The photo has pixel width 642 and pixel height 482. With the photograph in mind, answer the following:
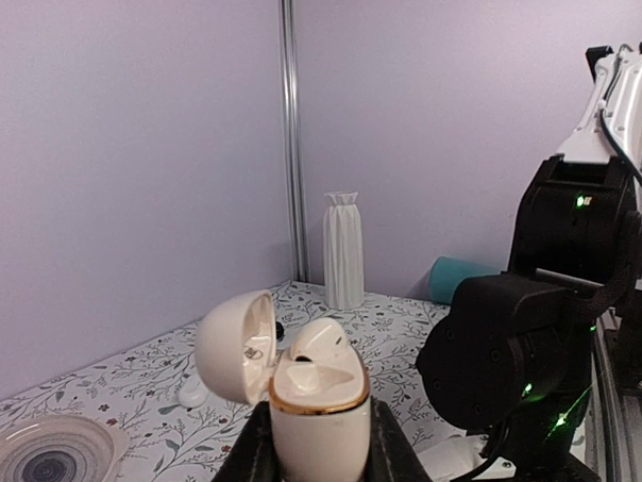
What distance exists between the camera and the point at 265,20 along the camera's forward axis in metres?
0.81

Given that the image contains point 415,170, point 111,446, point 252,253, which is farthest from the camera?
point 252,253

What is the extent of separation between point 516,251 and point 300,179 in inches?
30.72

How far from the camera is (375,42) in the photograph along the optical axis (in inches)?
29.80

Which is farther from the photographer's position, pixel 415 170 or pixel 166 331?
pixel 415 170

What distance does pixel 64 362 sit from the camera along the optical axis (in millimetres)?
483

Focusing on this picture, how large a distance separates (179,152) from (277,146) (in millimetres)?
304

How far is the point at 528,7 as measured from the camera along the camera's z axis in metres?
0.55

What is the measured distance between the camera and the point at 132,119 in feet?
1.85

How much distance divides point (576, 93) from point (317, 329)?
74.2 cm

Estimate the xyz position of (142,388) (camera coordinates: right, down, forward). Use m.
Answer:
(-0.265, 0.221, 0.467)

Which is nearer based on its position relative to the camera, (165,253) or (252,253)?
(165,253)

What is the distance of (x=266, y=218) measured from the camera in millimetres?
890

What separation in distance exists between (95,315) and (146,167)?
28.0 cm

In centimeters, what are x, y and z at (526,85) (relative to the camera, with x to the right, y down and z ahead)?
(41.4, -30.9, 60.2)

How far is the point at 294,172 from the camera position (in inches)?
37.15

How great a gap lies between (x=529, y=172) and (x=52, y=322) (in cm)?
91.4

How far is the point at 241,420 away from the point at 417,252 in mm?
556

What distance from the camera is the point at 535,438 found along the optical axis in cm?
17.2

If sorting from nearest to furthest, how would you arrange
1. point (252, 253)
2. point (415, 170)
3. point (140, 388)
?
1. point (140, 388)
2. point (415, 170)
3. point (252, 253)

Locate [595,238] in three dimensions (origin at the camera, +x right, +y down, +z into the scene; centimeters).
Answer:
(15.0, 0.0, 15.9)

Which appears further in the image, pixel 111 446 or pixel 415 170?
pixel 415 170

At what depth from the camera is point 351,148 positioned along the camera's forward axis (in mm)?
855
